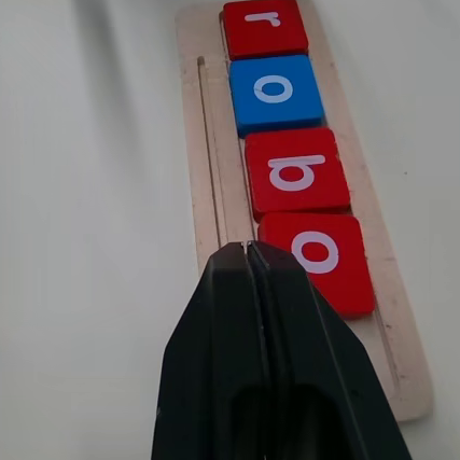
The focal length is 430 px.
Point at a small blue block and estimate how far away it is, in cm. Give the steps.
Position in the image: (275, 92)
Endpoints: (233, 100), (317, 86)
Size in the image = √((317 - 233)² + (100 - 86)²) = 85 px
Real size ≈ 3.2 cm
Distance from the camera = focal length · real size / size in the image = 430 · 3.2 / 85 = 16.2 cm
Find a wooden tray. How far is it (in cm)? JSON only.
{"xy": [222, 213], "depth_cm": 14.7}
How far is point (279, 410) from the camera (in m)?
0.06
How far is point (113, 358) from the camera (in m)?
0.13
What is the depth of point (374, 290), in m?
0.13
